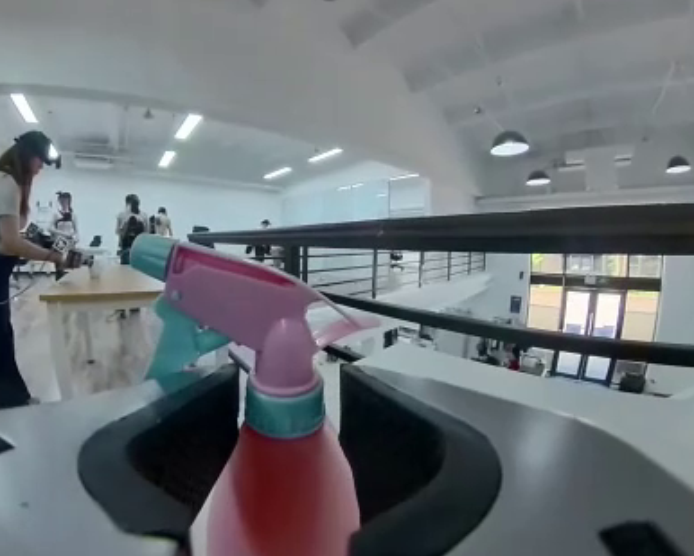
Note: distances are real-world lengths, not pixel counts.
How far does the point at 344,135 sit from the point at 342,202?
2979mm

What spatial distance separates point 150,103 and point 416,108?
4209 mm

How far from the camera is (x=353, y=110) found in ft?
10.888

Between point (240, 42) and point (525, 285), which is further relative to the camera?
point (525, 285)

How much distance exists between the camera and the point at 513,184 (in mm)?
6317

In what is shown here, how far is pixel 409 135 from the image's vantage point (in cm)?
425.8

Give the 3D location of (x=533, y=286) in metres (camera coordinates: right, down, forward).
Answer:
(4.787, 0.336, 6.651)

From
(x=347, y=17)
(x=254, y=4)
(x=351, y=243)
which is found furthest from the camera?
(x=347, y=17)

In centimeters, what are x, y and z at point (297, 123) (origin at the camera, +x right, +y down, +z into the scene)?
(-51.9, -178.0, 278.2)

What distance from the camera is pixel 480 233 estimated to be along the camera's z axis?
0.554m

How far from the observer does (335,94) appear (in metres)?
3.061

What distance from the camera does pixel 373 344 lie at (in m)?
3.976

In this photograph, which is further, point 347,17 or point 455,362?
point 347,17

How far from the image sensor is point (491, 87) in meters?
3.859

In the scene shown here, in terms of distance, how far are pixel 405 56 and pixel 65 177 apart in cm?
753.4

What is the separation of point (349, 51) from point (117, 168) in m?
5.893

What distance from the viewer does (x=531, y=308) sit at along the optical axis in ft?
21.824
